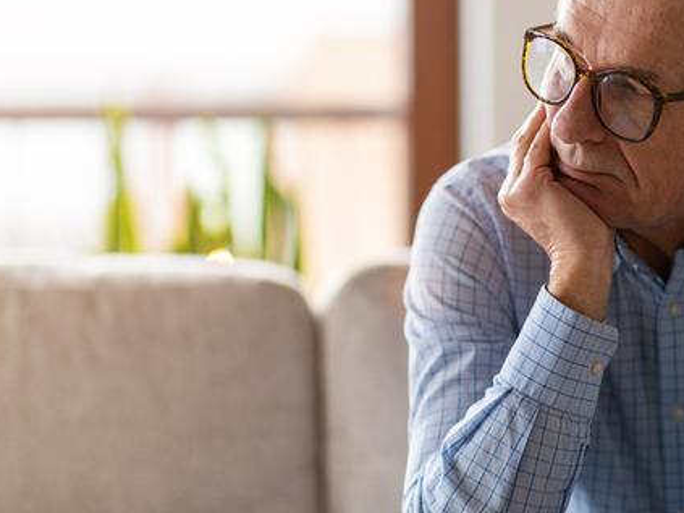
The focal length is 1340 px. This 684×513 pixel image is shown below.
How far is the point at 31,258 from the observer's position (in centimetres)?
182

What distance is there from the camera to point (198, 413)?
170 cm

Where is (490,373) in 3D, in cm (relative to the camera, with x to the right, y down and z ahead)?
(15, 12, 138)

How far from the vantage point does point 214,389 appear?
1.70 meters

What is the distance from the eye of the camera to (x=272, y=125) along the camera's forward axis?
3.24 meters

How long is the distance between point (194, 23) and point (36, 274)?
160 cm

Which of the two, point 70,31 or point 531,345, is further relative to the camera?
point 70,31

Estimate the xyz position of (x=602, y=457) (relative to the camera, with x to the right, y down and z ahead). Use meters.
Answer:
(0.29, 0.22, 1.46)

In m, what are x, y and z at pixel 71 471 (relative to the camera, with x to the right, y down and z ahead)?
(-0.33, 0.27, 1.70)

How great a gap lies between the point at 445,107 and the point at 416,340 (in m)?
1.69

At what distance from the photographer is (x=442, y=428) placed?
1360 mm

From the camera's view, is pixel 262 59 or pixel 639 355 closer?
pixel 639 355

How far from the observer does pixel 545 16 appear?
2663mm

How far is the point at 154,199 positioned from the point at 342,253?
0.47 meters

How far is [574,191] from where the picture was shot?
53.6 inches

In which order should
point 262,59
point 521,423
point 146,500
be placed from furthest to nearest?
1. point 262,59
2. point 146,500
3. point 521,423

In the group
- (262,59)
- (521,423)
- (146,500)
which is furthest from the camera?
(262,59)

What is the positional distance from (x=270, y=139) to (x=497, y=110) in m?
0.64

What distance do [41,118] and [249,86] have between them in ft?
1.67

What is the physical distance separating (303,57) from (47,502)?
69.4 inches

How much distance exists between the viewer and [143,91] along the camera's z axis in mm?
3285

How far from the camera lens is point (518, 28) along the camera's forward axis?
106 inches

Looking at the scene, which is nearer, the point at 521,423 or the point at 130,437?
the point at 521,423
